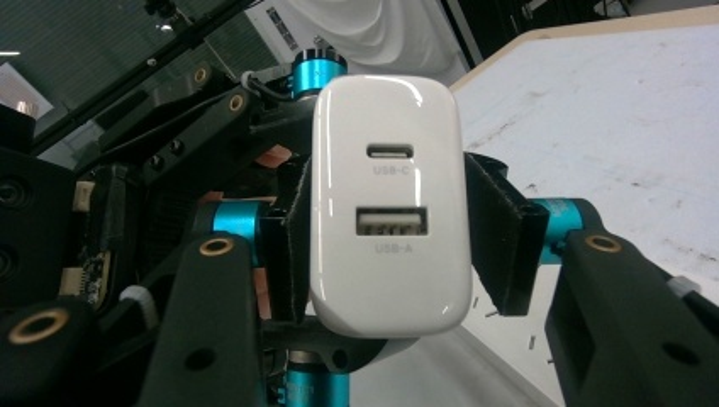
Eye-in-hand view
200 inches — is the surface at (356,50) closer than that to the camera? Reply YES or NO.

YES

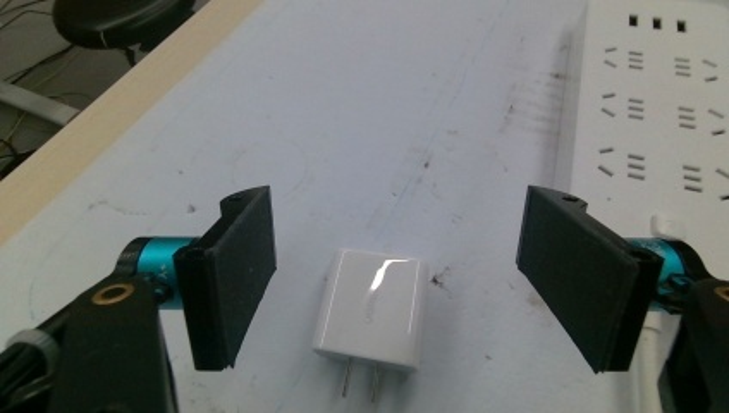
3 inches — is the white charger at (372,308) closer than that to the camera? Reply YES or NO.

NO

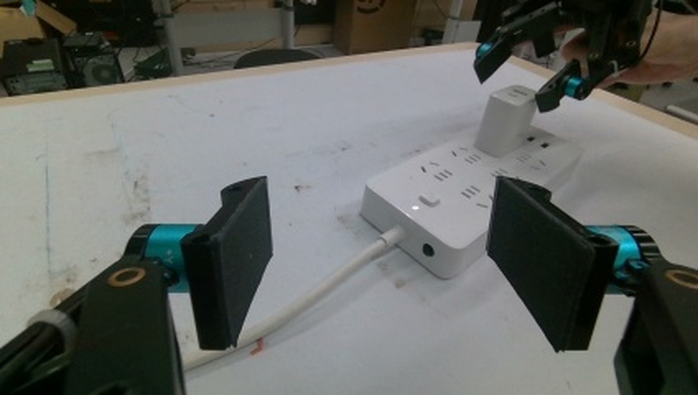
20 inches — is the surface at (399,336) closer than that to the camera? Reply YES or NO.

YES

